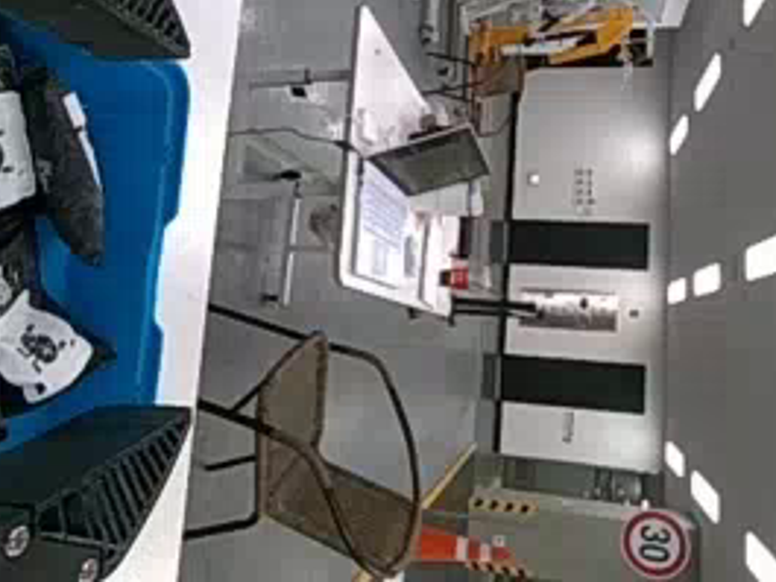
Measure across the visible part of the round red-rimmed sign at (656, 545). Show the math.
Real size ≈ 45.0 cm
Opposite edges: (622, 545), (689, 545)
Apparent size = 689 - 622 = 67 px
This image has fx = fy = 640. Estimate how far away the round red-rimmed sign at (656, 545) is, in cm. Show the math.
Depth = focal length × real size / apparent size = 640 × 45.0 / 67 = 429.9 cm
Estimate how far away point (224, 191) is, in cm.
142.4
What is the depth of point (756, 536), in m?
5.00
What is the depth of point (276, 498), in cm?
166.4
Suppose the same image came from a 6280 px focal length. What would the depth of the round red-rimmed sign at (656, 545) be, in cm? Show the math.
Depth = focal length × real size / apparent size = 6280 × 45.0 / 67 = 4217.9 cm
